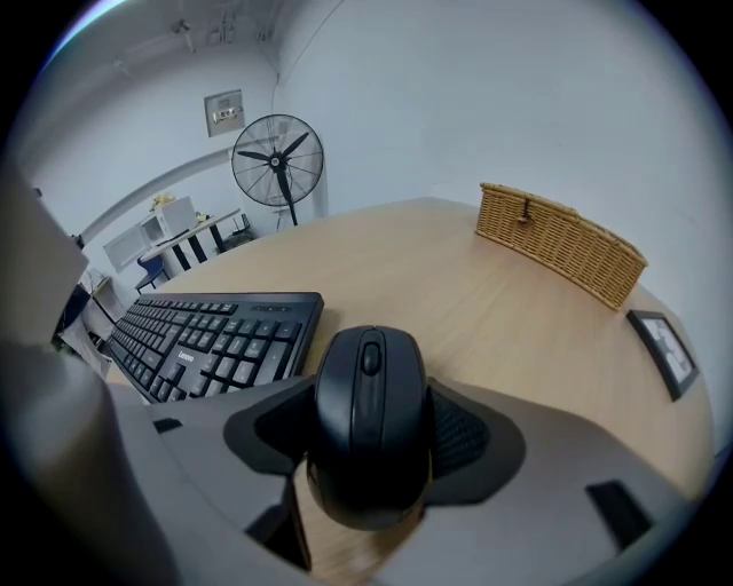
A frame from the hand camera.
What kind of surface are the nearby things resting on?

A light wood tabletop

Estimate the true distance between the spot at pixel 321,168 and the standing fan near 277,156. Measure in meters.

0.366 meters.

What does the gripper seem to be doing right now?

Gripping a black computer mouse

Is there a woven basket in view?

Yes, a woven wicker basket is on the right.

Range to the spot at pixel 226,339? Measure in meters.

0.114 meters.

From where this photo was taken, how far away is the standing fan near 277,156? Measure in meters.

1.045 meters.

